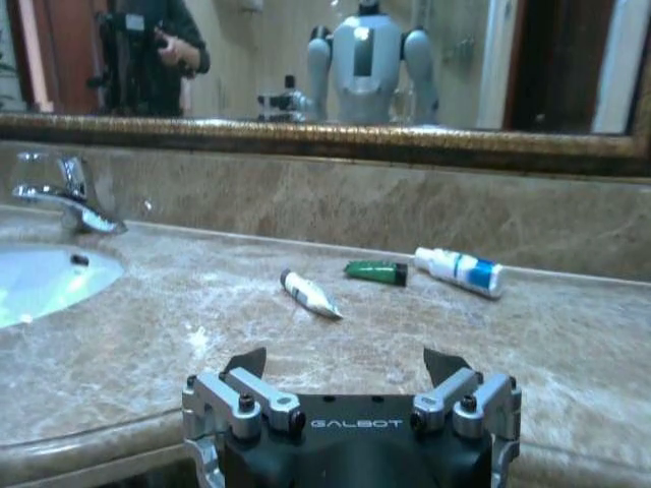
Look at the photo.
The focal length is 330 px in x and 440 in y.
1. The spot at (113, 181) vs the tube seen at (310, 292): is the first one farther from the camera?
Yep
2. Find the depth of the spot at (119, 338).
37.4 cm
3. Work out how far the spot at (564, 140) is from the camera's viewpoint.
52.4 cm
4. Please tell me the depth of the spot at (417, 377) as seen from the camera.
33.1 cm
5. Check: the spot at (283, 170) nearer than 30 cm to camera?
Nope
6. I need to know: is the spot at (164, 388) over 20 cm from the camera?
Yep
